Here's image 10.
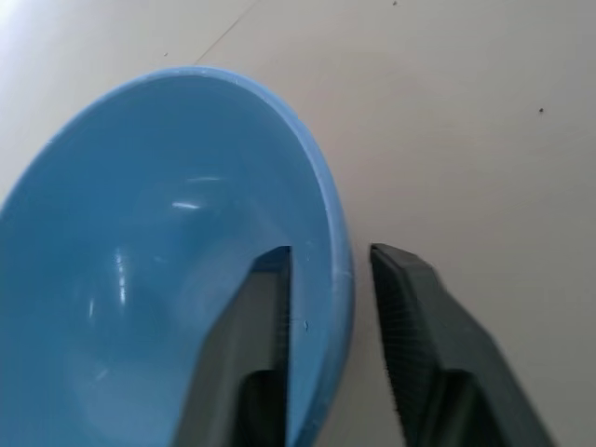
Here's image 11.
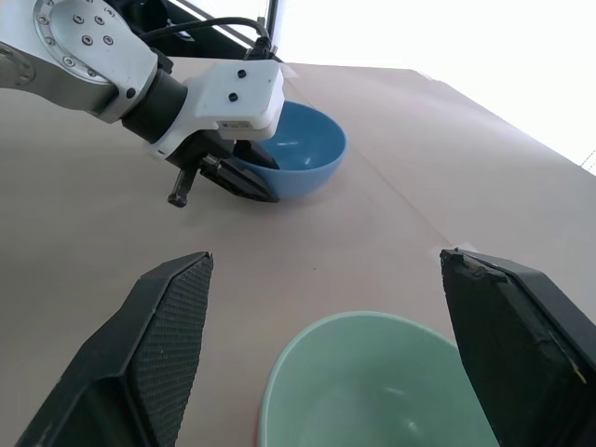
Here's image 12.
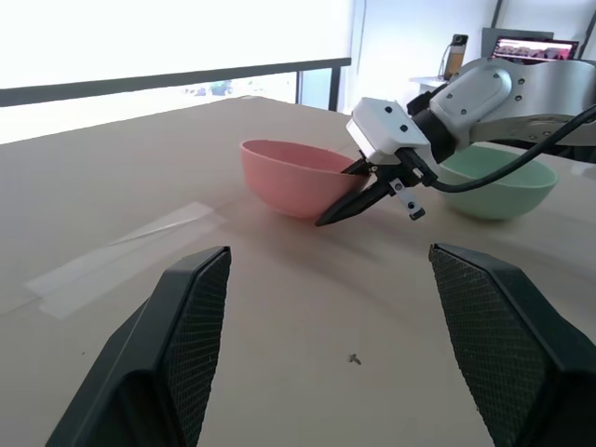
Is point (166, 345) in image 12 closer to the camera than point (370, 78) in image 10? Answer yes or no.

Yes.

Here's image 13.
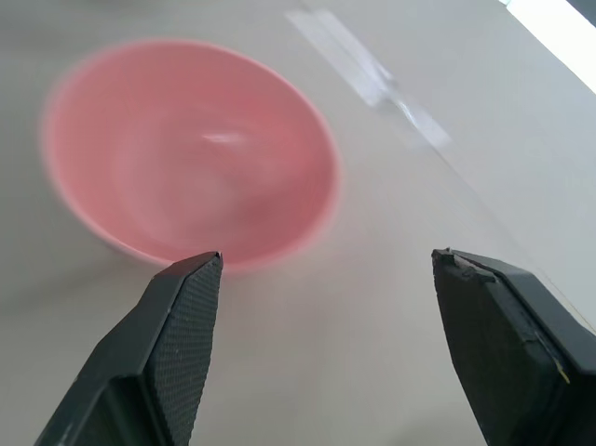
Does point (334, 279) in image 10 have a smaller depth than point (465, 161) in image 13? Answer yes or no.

Yes.

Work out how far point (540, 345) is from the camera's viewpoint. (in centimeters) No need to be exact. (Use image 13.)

6

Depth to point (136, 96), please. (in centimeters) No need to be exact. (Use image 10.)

12

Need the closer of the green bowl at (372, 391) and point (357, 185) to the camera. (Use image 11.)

green bowl at (372, 391)

